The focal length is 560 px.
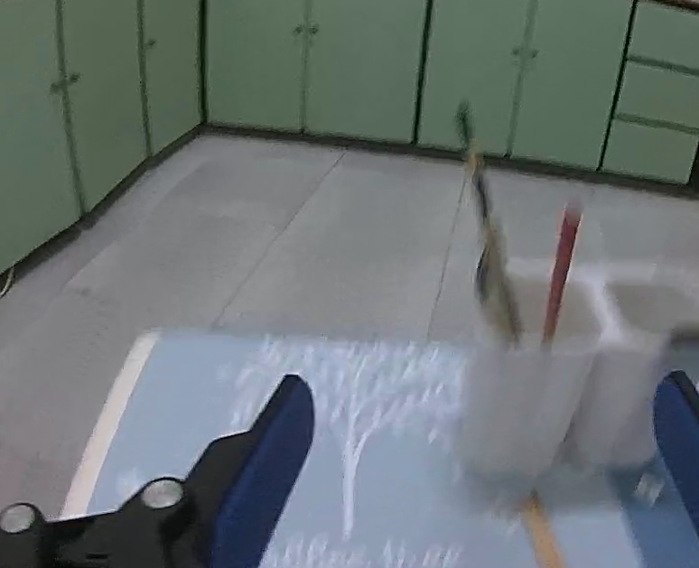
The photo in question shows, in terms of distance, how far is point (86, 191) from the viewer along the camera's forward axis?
5.309ft

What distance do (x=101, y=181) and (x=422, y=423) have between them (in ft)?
5.359

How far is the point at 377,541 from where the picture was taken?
314mm

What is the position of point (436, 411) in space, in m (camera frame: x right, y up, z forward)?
(0.062, -0.095, 0.400)

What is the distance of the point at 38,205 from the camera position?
1424 millimetres

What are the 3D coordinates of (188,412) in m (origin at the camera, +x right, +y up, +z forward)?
(-0.124, -0.096, 0.398)

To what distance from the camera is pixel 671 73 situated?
167.9 centimetres

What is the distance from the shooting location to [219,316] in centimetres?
132.9

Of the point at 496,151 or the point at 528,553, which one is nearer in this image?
the point at 528,553

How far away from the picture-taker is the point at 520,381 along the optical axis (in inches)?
11.62

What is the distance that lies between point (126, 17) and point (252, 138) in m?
0.831

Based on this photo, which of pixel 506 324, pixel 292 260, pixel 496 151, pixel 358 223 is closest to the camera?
pixel 506 324

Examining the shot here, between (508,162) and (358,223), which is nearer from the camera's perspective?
(358,223)

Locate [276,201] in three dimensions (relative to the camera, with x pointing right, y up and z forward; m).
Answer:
(-0.248, 0.268, 1.834)

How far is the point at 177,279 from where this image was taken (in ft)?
4.766

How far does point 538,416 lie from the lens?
0.313 m

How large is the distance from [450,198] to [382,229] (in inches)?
13.46

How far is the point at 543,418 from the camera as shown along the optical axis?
0.315m

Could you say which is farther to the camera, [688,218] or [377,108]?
[377,108]

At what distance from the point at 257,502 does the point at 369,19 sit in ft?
6.861

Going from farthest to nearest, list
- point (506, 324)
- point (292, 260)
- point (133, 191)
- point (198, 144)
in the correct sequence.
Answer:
point (198, 144), point (133, 191), point (292, 260), point (506, 324)

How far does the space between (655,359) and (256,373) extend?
29.1 cm

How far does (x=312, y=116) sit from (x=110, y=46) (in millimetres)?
907
